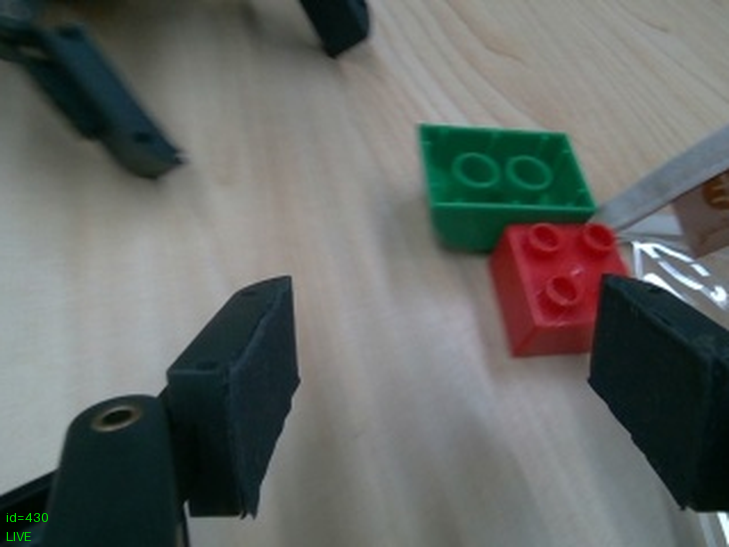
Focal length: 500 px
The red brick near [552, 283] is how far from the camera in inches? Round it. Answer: Maybe 5in.
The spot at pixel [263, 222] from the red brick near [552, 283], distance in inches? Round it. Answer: About 3in.
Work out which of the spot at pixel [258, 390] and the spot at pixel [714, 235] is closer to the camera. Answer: The spot at pixel [258, 390].
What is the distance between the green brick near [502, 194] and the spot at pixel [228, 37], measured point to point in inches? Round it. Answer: Straight line: 5in.
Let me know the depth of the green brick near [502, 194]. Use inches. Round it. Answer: 5in or so.
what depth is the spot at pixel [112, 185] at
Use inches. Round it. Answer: About 6in from the camera.
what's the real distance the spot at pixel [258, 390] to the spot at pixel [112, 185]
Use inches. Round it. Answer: Roughly 4in.
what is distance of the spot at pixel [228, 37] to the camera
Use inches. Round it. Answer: 8in or so.
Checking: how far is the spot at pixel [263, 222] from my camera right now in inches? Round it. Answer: 6in from the camera.
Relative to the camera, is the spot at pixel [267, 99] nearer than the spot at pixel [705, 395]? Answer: no
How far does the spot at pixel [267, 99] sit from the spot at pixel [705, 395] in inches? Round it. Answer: roughly 6in
